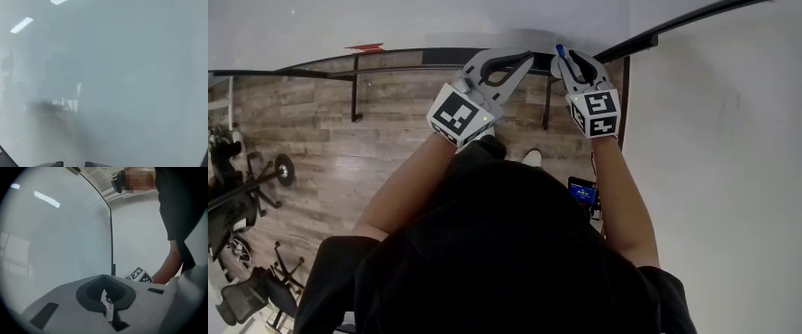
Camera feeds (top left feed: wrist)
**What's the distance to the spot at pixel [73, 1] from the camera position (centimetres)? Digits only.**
13.4

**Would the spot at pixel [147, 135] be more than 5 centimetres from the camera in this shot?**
yes

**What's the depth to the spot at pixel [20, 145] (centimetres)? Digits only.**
20.4

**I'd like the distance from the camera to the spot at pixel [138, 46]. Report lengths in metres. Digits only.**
0.105

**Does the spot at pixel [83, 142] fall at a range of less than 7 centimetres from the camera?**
no

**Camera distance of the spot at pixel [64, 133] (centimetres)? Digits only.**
14.4

